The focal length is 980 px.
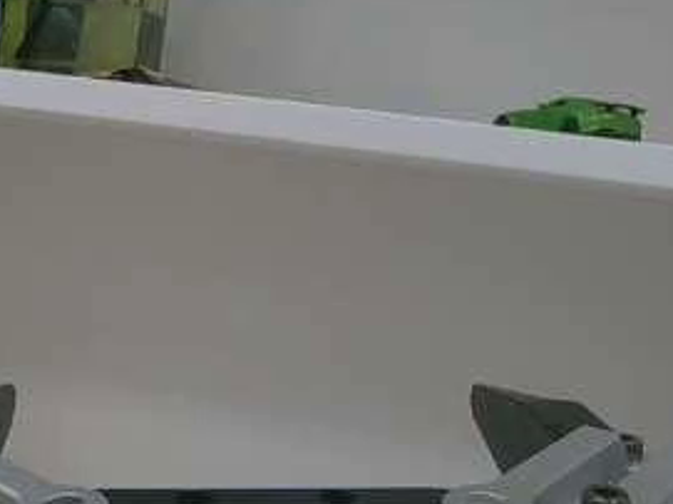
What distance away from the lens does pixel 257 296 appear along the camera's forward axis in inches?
27.07

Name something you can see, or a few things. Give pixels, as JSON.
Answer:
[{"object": "tiny green toy", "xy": [569, 120]}]

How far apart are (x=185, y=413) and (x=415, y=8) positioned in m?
0.325

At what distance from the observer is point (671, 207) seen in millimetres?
672

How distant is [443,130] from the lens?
0.440m

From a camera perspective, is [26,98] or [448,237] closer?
[26,98]

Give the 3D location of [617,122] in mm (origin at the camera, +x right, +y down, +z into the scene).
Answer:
(134, -64, 495)

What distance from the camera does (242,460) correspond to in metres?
0.697

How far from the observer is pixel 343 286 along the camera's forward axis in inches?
26.95

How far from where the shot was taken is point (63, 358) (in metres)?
0.697

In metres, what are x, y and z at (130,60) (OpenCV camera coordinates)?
(-0.120, -0.112, 0.554)

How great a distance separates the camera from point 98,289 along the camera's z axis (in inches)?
27.25

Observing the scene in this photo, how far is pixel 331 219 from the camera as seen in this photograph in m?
0.681

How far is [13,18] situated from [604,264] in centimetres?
41.2

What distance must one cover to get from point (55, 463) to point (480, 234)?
0.343m

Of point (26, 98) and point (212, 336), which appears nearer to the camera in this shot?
point (26, 98)

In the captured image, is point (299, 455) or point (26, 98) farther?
point (299, 455)

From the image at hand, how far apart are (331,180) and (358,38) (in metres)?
0.099
